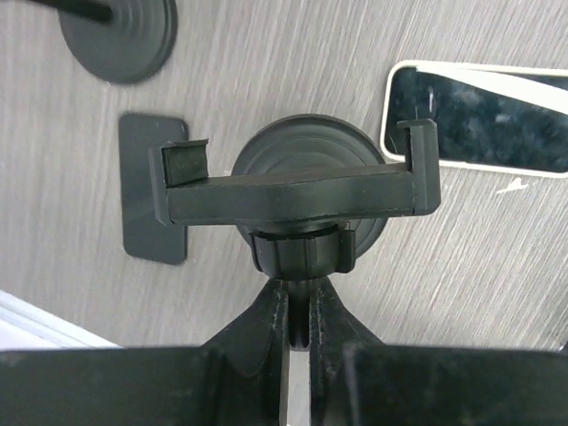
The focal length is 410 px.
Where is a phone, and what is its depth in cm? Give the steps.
Pixel: (513, 114)
Opposite edges: (485, 170), (495, 66)
Span in pixels = √((495 − 485)² + (170 − 66)²) = 104 px
Real span ≈ 7.8 cm
Distance = focal length × real span ÷ span in pixels = 410 × 7.8 ÷ 104 = 30.8 cm
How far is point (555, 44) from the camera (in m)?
0.300
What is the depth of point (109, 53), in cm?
36.7
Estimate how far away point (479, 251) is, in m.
0.354
